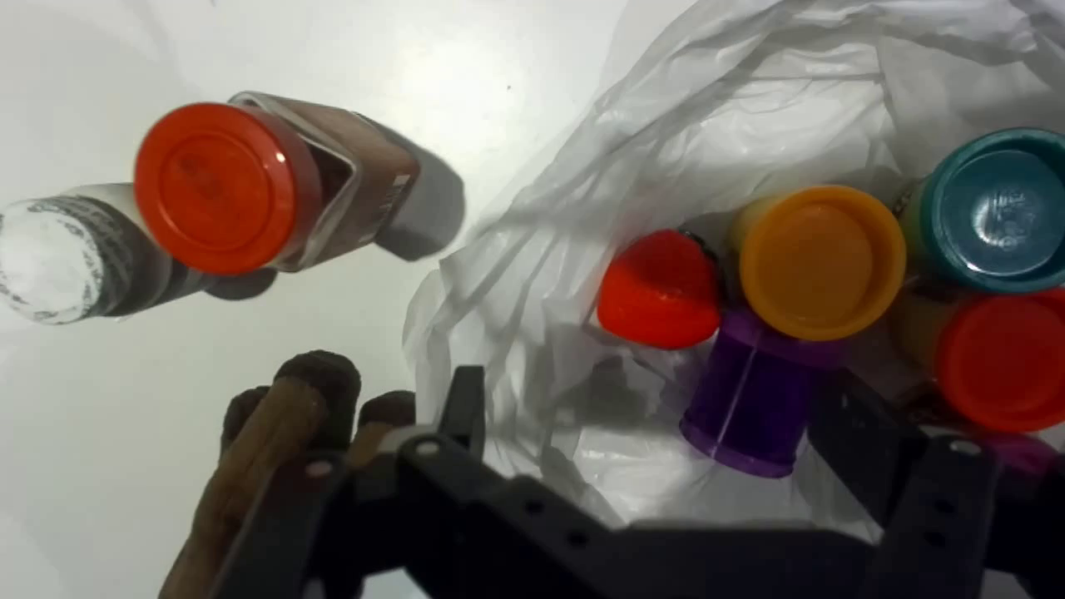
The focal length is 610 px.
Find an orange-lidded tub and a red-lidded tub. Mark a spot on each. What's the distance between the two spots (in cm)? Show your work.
Orange-lidded tub: pixel (819, 262), depth ≈ 20.3 cm
Red-lidded tub: pixel (1011, 362), depth ≈ 20.7 cm
Difference in the image plane ≈ 7.5 cm
Depth difference = 20.7 - 20.3 = 0.4 cm
Distance = √(difference in the image plane² + depth difference²) = √(7.5² + 0.4²) = 7.5 cm
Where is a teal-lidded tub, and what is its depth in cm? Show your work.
Pixel: (1003, 208)
Opposite edges: (983, 135), (983, 292)
Apparent span = 292 - 135 = 157 px
Real span ≈ 4.9 cm
Distance from the camera = focal length · real span / apparent span = 610 · 4.9 / 157 = 19.0 cm
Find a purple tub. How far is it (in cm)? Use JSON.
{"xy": [753, 399], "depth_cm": 22.8}
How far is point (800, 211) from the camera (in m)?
0.200
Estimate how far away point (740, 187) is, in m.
0.242
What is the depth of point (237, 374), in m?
0.288
